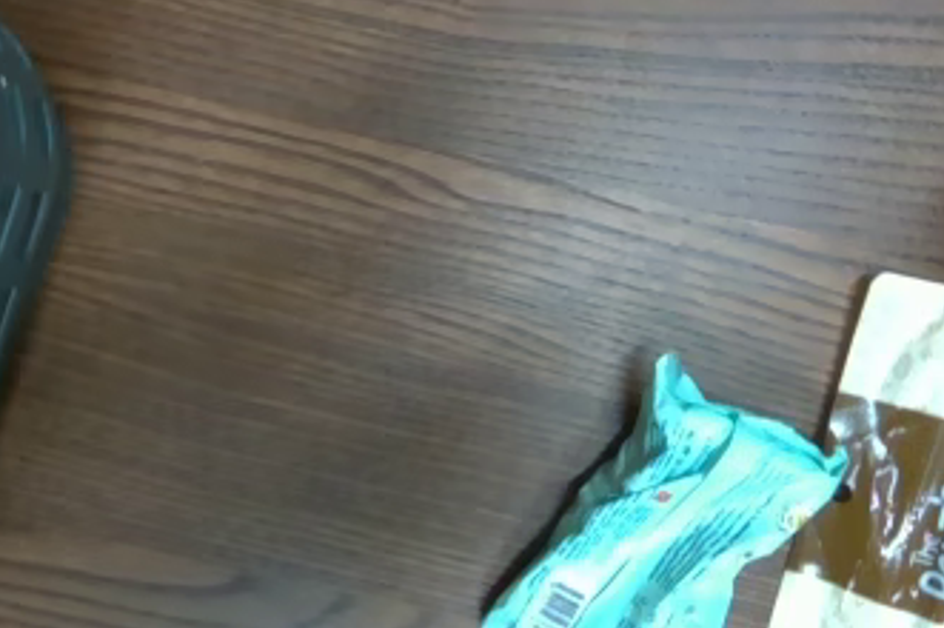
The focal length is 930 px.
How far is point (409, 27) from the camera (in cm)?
31.9
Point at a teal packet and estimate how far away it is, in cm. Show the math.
Pixel: (714, 483)
Endpoints: (579, 491), (731, 587)
Size in pixels = √((731 − 579)² + (587 − 491)²) = 180 px
Physical size ≈ 6.1 cm
Distance = focal length × physical size / size in pixels = 930 × 6.1 / 180 = 31.5 cm
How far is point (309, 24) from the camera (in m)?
0.32
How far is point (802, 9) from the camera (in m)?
0.32
